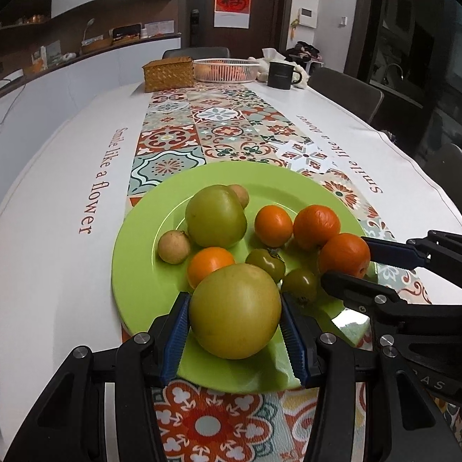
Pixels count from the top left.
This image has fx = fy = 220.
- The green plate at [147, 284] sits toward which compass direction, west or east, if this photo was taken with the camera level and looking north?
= west
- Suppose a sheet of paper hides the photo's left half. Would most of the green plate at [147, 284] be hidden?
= yes
